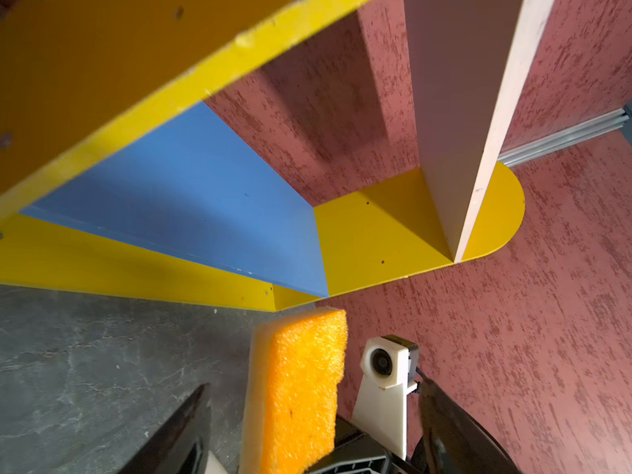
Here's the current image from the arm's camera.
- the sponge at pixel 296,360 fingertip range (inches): 2
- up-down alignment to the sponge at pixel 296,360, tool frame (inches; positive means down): 1
